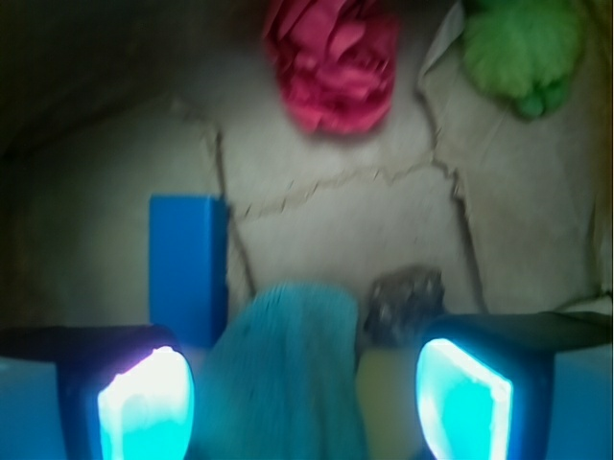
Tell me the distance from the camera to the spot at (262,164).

It's roughly 14.7 cm from the lens.

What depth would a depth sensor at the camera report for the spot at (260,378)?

Roughly 11.7 cm.

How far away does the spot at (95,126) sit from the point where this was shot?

It's roughly 14.3 cm from the lens.

